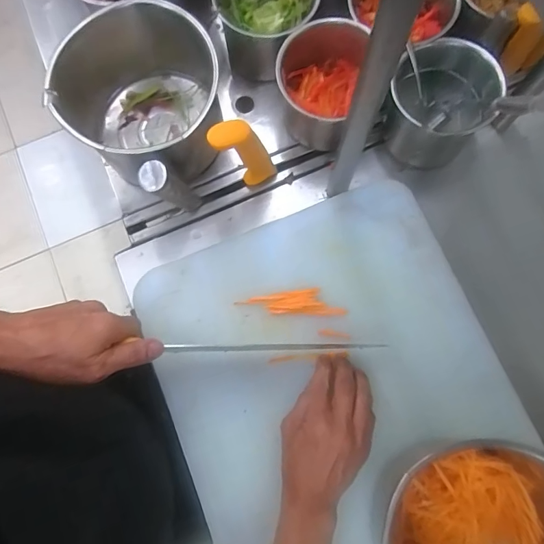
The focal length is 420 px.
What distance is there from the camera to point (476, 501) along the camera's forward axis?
38.0 cm

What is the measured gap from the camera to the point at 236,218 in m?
0.520

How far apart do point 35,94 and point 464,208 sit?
5.303 feet

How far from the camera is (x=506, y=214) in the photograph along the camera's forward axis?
22.10 inches

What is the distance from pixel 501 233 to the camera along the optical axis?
0.570 metres

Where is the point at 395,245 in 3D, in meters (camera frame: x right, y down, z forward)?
(0.141, -0.030, 0.477)

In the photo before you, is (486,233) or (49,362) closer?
(49,362)

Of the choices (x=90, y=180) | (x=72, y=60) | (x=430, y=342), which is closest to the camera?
(x=430, y=342)

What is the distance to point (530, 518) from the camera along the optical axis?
0.389 meters

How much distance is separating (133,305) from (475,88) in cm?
45.7

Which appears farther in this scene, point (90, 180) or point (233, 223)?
point (90, 180)

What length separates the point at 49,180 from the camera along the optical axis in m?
1.346

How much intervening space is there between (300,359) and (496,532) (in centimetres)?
24.1

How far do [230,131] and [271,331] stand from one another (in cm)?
21.7

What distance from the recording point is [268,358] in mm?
453

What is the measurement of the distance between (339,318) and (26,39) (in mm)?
1590

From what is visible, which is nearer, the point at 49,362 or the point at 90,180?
the point at 49,362

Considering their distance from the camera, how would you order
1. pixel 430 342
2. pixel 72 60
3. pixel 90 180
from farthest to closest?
pixel 90 180 > pixel 72 60 > pixel 430 342

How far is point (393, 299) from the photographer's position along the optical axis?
46.9 cm

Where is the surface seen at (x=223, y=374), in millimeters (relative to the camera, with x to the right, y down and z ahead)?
(-53, 110, 450)

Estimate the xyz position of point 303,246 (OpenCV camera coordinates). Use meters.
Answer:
(0.036, -0.029, 0.476)

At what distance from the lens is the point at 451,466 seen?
1.283 ft

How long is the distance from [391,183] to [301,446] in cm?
30.7
